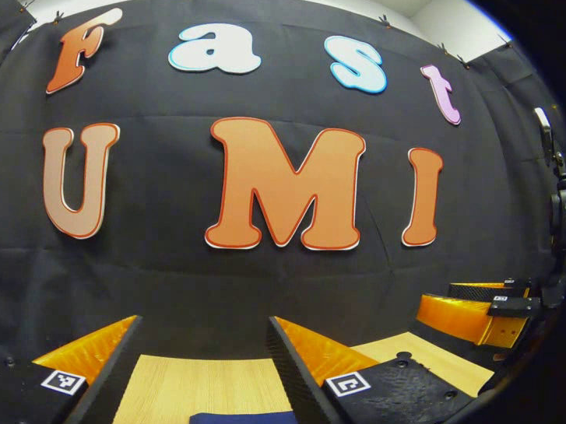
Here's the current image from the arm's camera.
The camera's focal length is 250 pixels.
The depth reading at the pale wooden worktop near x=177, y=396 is 16.9 in.
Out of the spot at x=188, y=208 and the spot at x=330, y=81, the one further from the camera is the spot at x=330, y=81.
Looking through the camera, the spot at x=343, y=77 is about 23.4 in away.
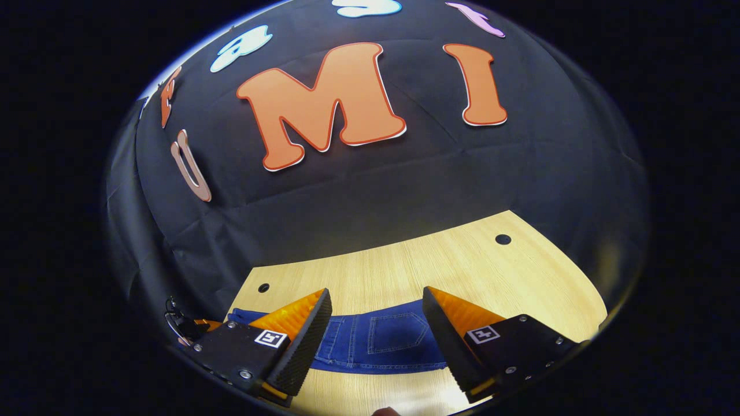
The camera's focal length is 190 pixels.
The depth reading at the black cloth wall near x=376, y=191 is 19.1 in.
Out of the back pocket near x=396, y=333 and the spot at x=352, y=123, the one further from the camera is the spot at x=352, y=123.
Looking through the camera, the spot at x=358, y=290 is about 18.9 in away.
